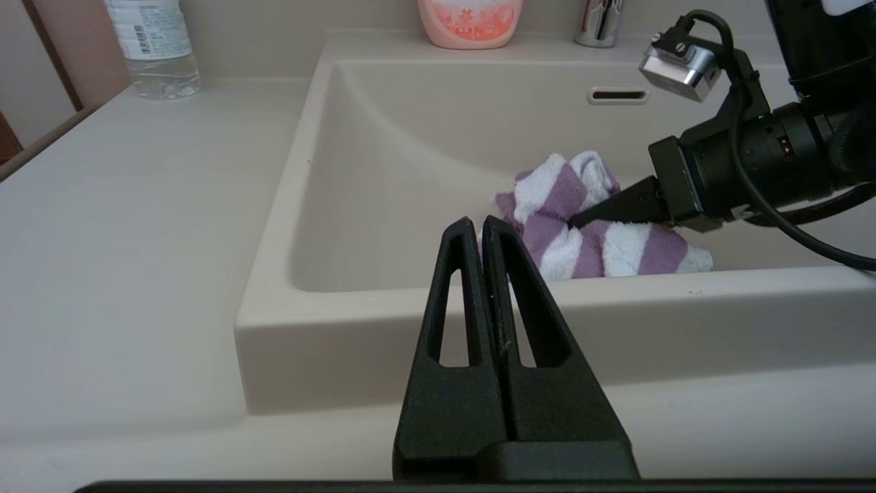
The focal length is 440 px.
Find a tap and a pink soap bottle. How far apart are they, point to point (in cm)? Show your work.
Tap: pixel (603, 33), depth ≈ 48.2 cm
Pink soap bottle: pixel (469, 24), depth ≈ 44.3 cm
Difference across the image ≈ 15.0 cm
Depth difference = 48.2 − 44.3 = 3.9 cm
Total distance = √(difference across the image² + depth difference²) = √(15.0² + 3.9²) = 15.5 cm
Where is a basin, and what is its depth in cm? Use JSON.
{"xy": [430, 122], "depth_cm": 44.3}
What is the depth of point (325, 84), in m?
0.339
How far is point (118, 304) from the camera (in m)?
0.241
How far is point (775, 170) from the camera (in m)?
0.227
